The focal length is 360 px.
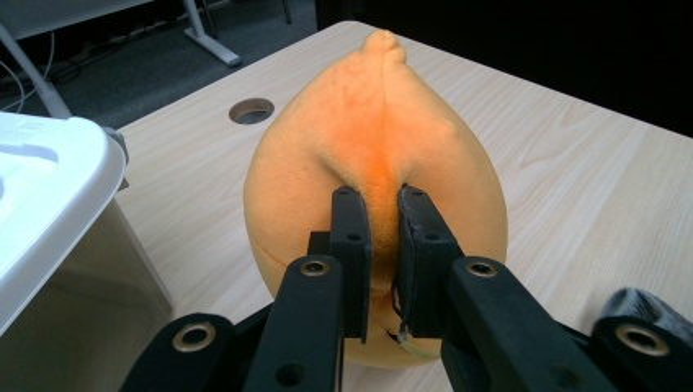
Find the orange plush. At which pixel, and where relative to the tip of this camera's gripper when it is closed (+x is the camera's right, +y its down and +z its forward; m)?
[368,129], offset (-0.003, -0.027, -0.010)

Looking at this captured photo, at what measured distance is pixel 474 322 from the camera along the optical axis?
0.06 meters

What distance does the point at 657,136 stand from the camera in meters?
0.35

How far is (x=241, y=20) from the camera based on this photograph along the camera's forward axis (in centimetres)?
207.4

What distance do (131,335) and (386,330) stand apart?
0.561 feet

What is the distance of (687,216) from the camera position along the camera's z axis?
0.917 ft

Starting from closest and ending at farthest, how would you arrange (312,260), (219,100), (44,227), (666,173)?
(312,260) < (44,227) < (666,173) < (219,100)

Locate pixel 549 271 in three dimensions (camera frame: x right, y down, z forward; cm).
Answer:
(14.5, 5.4, 25.2)

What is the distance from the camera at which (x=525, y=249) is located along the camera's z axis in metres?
0.27

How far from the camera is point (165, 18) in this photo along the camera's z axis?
6.805 feet

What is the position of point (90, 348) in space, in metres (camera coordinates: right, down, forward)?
(-0.125, 0.074, 0.171)

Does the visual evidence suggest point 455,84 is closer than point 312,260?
No

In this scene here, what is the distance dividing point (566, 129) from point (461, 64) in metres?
0.15

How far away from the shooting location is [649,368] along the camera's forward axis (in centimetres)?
5.1

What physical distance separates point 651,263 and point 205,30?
7.412 feet

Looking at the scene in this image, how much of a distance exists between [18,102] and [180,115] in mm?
1698

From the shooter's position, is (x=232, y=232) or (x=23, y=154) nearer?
(x=23, y=154)

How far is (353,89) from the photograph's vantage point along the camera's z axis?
111 millimetres
